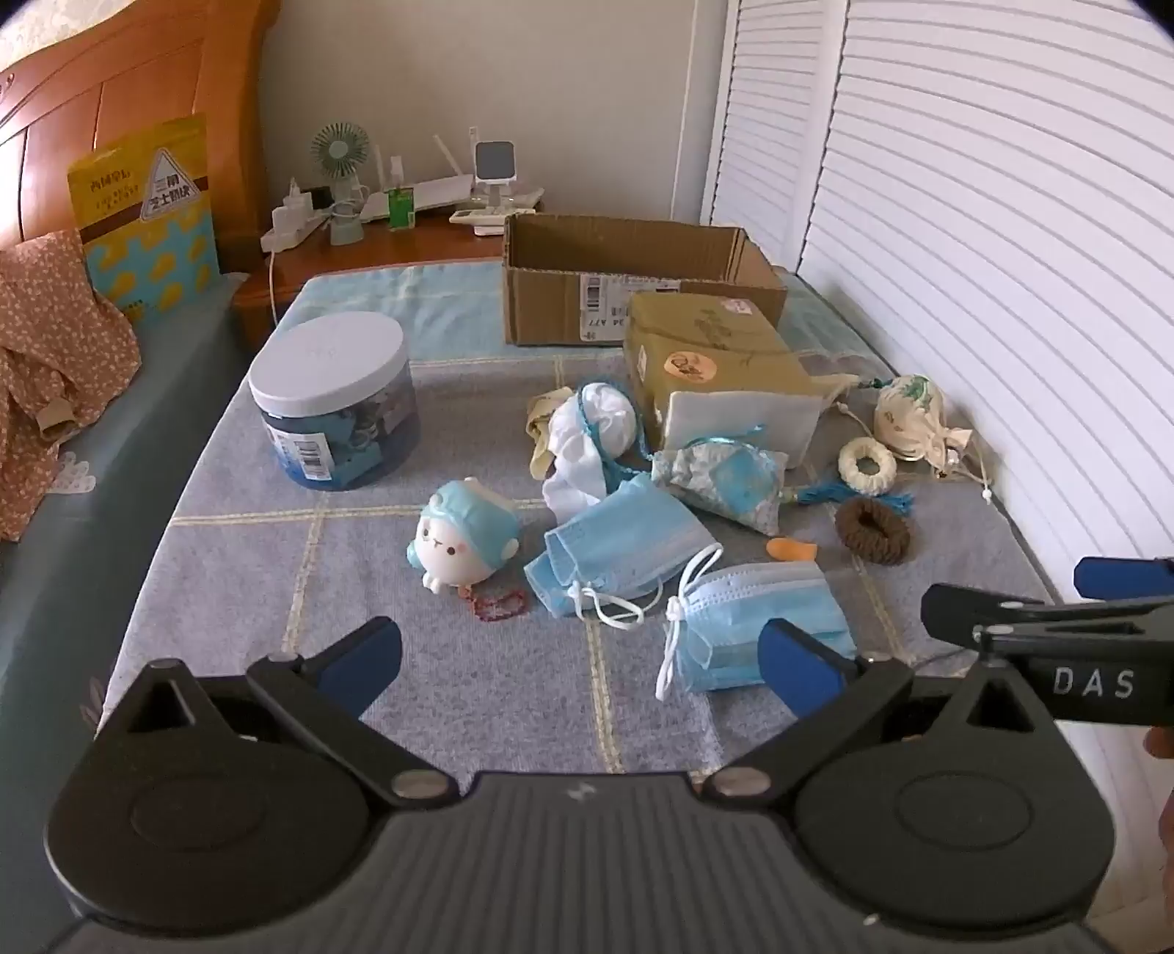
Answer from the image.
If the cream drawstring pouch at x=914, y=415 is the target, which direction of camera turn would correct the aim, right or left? right
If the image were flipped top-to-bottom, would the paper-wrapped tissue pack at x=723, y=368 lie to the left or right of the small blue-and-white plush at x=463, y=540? right
